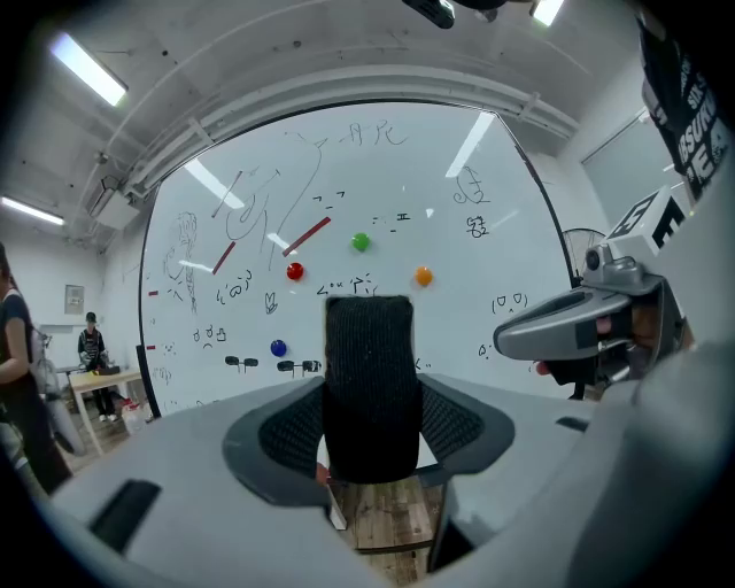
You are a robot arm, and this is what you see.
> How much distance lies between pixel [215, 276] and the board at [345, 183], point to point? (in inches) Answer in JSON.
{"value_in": 12.9}
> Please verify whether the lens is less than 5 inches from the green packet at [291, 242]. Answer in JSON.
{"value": null}
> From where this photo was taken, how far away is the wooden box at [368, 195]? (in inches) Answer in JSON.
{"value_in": null}
